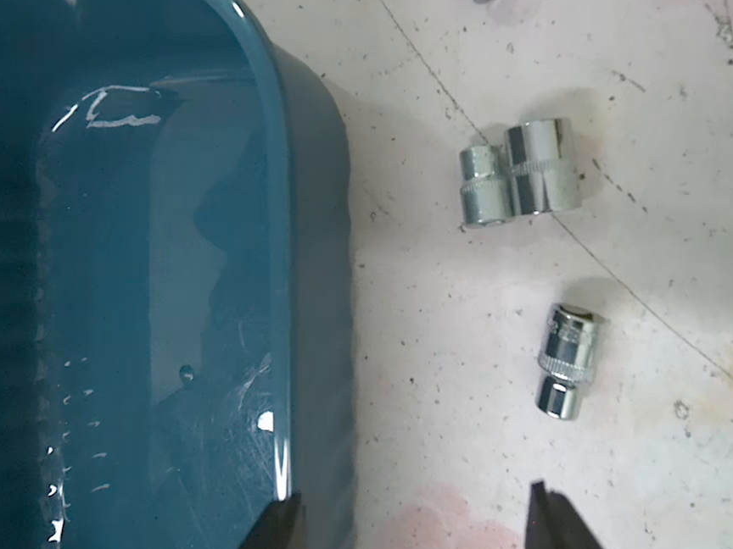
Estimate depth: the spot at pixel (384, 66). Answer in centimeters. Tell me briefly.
The spot at pixel (384, 66) sits about 19.1 cm away.
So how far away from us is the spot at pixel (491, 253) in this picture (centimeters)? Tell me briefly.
About 18.5 cm from the camera.
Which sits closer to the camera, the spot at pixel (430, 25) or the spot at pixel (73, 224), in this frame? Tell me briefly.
I'd say the spot at pixel (430, 25).
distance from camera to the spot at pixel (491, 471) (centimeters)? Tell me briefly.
19.3 cm from the camera.
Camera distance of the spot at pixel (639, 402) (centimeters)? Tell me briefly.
About 17.2 cm from the camera.
